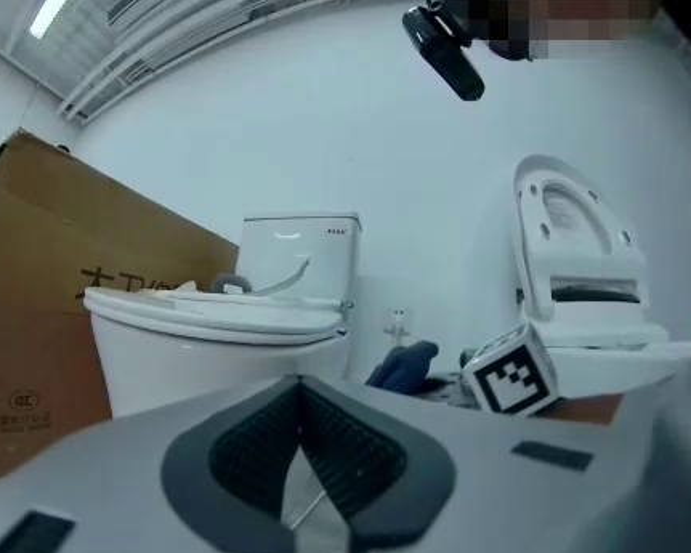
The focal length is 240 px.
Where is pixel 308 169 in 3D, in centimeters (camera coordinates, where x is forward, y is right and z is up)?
(92.8, -14.1, 44.2)

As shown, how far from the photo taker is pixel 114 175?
1.27m

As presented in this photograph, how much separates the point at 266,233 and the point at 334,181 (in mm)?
385

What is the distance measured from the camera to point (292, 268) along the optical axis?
2.057 ft

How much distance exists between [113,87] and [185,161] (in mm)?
2213

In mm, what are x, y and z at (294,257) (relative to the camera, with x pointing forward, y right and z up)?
(632, -135, 51)

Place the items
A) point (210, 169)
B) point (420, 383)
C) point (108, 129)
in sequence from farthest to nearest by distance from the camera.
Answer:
point (108, 129), point (210, 169), point (420, 383)

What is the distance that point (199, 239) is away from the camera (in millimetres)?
619

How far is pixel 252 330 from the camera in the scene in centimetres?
22.3

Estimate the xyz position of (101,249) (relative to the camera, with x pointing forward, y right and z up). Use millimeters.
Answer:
(337, -488, 47)

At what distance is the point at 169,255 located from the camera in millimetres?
517

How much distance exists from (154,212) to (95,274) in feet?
0.68

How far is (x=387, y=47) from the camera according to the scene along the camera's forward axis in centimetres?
99.7

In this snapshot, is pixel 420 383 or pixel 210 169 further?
pixel 210 169

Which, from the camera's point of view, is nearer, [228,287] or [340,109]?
[228,287]

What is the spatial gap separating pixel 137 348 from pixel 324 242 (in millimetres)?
497

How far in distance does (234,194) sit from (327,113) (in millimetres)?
575

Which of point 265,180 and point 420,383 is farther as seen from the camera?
point 265,180

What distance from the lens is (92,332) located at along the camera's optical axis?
32.2cm

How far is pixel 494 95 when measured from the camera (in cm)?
84.4

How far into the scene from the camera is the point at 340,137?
0.93 meters

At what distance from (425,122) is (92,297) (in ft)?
3.71

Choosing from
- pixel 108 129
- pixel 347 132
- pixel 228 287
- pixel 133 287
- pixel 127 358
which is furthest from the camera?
pixel 108 129
